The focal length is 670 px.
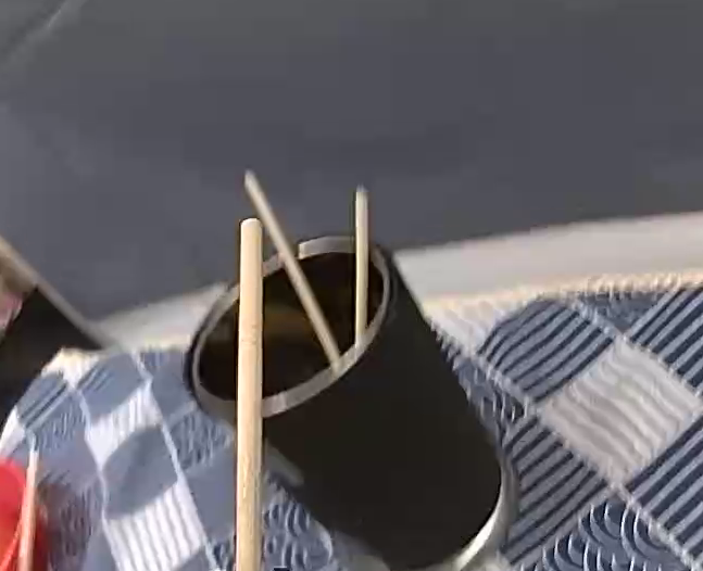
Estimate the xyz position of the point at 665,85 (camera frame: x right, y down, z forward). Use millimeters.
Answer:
(196, -131, 371)

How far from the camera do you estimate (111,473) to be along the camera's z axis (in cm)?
52.2

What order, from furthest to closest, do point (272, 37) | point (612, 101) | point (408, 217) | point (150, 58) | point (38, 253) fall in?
point (38, 253) → point (408, 217) → point (150, 58) → point (272, 37) → point (612, 101)

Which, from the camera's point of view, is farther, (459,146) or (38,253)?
(38,253)

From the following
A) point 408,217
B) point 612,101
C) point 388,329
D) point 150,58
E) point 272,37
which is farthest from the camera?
point 408,217

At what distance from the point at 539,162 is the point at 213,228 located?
0.291 meters

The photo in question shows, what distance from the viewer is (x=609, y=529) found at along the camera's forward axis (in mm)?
312

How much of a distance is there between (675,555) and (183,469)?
36.0 cm

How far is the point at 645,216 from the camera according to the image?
0.449m

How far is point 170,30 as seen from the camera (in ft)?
1.450

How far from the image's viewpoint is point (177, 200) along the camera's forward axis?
574 mm

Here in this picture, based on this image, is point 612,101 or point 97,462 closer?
point 612,101

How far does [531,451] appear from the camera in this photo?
0.370m

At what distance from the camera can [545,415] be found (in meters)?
0.383

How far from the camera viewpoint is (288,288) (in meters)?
0.326

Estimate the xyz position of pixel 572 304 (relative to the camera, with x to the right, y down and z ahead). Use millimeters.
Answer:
(149, 8, 435)

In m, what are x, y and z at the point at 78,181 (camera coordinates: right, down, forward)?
(-0.248, -0.105, 0.586)

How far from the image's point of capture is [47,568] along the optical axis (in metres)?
0.472

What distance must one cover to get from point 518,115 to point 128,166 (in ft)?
1.074

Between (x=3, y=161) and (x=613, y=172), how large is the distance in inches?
21.10

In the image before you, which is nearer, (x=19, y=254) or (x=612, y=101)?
(x=612, y=101)

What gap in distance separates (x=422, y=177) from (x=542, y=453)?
218 millimetres

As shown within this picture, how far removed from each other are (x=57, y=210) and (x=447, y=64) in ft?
1.369
